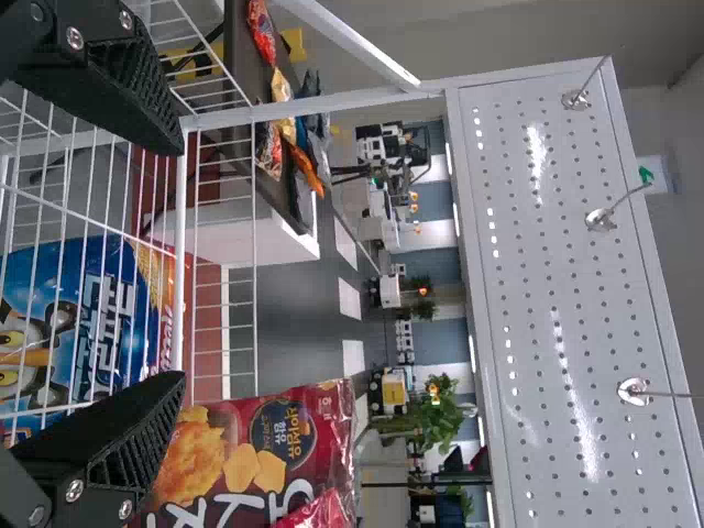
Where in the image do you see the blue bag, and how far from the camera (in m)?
[81, 315], 0.459 m

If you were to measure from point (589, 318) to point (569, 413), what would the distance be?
97 millimetres

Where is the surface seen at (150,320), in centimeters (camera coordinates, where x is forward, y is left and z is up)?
(49.1, 23.5, -6.8)

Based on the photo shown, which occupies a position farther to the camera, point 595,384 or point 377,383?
point 377,383

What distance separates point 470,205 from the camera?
48.4 centimetres

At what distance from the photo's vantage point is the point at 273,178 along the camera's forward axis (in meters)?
1.429

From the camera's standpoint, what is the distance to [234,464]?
1.282 feet

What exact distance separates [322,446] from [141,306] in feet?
0.837

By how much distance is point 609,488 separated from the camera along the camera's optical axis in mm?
402

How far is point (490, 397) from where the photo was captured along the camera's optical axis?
0.437 meters

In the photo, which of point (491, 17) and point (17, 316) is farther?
point (491, 17)

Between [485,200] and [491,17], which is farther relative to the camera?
[491,17]

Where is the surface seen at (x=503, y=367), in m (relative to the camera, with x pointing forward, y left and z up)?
(0.442, -0.149, -0.109)

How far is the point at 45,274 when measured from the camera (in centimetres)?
45.7

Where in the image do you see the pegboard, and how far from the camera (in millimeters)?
(568,275), 450 millimeters

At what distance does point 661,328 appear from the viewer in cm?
42.7

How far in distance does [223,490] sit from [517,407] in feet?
0.948

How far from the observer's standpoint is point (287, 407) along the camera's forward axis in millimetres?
438

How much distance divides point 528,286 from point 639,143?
2.498 meters
